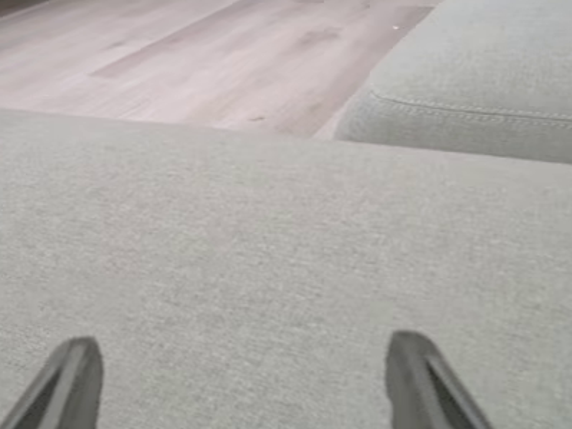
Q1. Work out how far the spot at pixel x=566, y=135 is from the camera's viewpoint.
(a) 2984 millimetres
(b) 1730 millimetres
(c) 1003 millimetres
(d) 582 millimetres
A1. (d)

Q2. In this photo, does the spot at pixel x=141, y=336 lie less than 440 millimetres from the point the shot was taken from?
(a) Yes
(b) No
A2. (a)

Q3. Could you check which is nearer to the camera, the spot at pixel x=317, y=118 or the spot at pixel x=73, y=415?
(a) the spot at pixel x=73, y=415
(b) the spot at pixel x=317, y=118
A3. (a)

